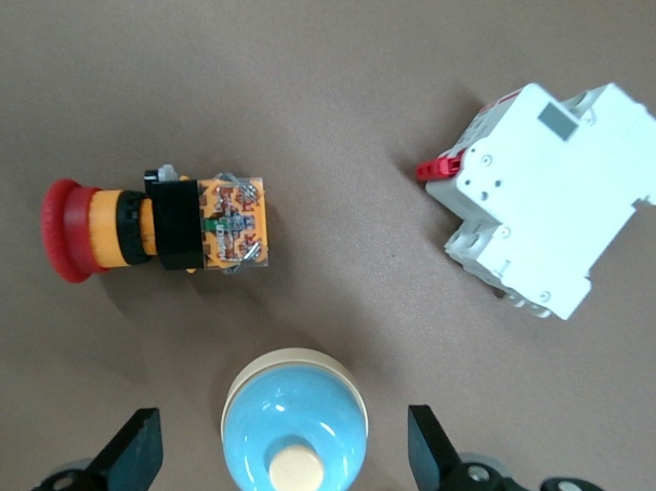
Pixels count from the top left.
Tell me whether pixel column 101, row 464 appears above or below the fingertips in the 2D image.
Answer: Pixel column 101, row 464 appears below the fingertips in the 2D image.
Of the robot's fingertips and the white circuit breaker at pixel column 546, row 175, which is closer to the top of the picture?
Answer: The white circuit breaker at pixel column 546, row 175 is nearer the top of the picture than the robot's fingertips.
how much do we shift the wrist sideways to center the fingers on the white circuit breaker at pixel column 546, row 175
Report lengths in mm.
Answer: 93 millimeters right, more or less.
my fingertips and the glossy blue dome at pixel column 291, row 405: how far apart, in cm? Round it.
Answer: Roughly 1 centimeter.
